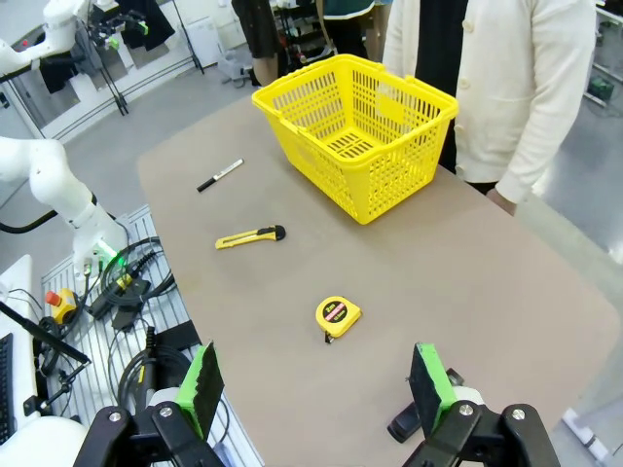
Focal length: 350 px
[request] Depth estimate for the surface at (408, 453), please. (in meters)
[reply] roughly 0.402 meters
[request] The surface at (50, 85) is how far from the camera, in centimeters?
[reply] roughly 294.1 centimeters
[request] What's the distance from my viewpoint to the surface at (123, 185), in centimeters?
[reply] roughly 253.3 centimeters
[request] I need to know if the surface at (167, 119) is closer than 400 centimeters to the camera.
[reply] yes
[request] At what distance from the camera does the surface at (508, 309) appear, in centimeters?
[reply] roughly 49.4 centimeters
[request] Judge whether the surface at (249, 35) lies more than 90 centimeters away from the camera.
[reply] yes
